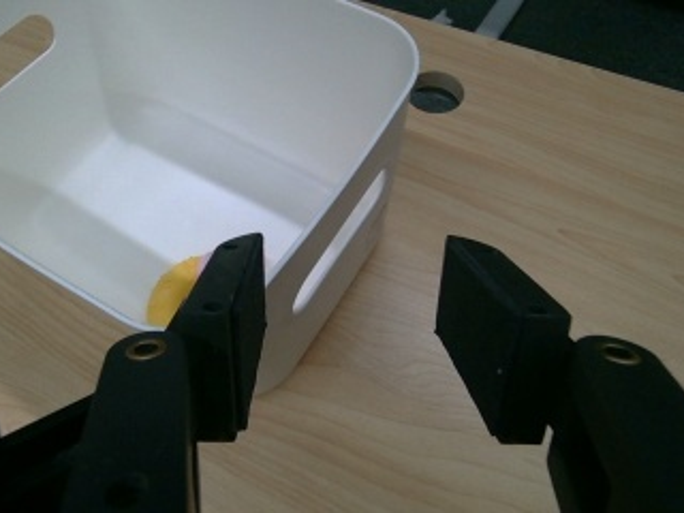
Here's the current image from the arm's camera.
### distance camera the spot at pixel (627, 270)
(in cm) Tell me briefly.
The distance from the camera to the spot at pixel (627, 270) is 32.2 cm.

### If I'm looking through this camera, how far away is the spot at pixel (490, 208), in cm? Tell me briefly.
The spot at pixel (490, 208) lies at roughly 34.5 cm from the camera.

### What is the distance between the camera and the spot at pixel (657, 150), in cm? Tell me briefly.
Seen from the camera, the spot at pixel (657, 150) lies at a depth of 36.8 cm.

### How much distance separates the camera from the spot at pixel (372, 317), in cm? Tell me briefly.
The camera sees the spot at pixel (372, 317) at a depth of 30.6 cm.

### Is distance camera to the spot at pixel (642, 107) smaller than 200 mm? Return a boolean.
false

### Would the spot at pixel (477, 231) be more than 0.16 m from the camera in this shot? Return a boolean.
true

